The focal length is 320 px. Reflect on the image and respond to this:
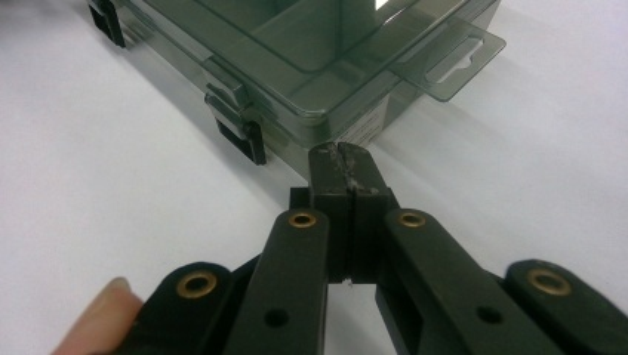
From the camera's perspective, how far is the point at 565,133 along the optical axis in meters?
0.14

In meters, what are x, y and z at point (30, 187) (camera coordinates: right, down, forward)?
(-0.125, 0.004, 0.141)

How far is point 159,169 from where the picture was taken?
0.465ft

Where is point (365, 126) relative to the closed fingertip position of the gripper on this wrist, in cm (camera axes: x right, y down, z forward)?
(1.1, -2.6, 0.9)

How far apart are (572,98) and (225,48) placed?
0.16m

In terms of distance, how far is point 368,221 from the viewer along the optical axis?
0.259 feet

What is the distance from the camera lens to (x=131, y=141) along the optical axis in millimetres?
151

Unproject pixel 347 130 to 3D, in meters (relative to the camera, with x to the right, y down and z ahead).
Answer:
(0.011, -0.014, 0.100)

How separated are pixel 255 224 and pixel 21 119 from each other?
0.14 metres

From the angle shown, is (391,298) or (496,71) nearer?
(391,298)

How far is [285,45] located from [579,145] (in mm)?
131

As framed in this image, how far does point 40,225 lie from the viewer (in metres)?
0.13

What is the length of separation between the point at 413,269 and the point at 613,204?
0.380ft

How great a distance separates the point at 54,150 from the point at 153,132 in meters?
0.05

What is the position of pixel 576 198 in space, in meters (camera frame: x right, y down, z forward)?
(0.103, 0.009, 0.125)

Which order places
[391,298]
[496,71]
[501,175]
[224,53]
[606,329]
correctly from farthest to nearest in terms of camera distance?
[496,71] > [501,175] > [224,53] > [391,298] > [606,329]

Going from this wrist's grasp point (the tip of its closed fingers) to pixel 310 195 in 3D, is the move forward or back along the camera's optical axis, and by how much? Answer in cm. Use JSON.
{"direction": "back", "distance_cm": 2.8}

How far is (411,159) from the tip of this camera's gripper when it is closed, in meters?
0.04

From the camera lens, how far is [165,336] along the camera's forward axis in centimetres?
4.8

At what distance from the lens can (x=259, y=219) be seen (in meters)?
0.13

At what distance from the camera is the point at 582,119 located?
0.14 m

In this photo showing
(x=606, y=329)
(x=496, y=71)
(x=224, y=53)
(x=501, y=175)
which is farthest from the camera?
(x=496, y=71)

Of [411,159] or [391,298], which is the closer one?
[391,298]

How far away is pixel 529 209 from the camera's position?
12.4 cm

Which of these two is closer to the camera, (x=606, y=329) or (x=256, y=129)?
(x=606, y=329)

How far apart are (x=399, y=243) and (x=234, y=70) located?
0.08 m

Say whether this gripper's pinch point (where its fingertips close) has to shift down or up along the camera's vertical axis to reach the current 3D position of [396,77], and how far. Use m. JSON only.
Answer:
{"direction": "up", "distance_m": 0.042}
